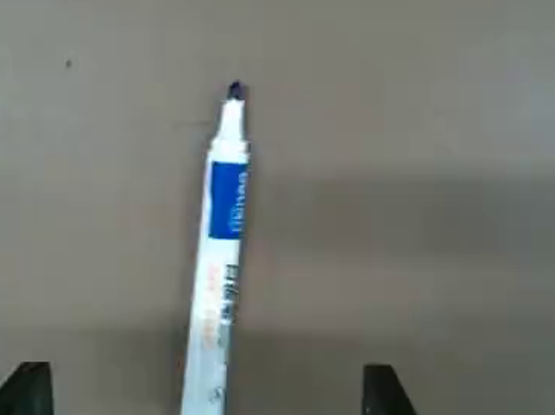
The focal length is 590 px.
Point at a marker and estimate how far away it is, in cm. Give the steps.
Position in the image: (216, 272)
Endpoints: (197, 262), (239, 266)
Size in the image = √((239 − 197)² + (266 − 262)²) = 42 px
True size ≈ 1.6 cm
Distance = focal length × true size ÷ size in the image = 590 × 1.6 ÷ 42 = 22.5 cm
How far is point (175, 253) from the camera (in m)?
0.227
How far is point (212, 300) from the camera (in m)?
0.219
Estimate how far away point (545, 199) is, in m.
0.225
